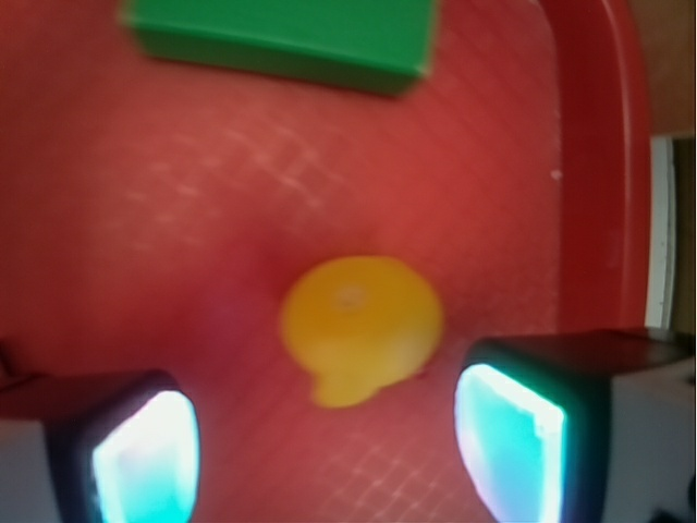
Give the depth of the point at column 215, row 269 relative to the camera. Round it. 9 centimetres
How far apart, point to point, are the point at column 205, row 121 and the point at column 594, row 107? Round it. 10 centimetres
Depth of the point at column 640, row 161 from the viewer? Round it. 9 centimetres
